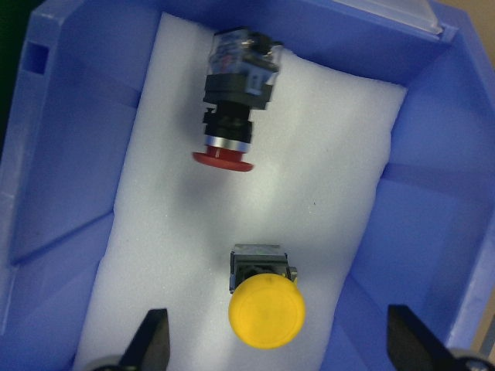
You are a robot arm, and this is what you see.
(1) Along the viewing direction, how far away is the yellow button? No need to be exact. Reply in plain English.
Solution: The depth of the yellow button is 177 mm.
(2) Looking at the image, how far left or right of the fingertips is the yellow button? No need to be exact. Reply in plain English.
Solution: The sideways correction needed to align the end effector with the yellow button is 3 mm left.
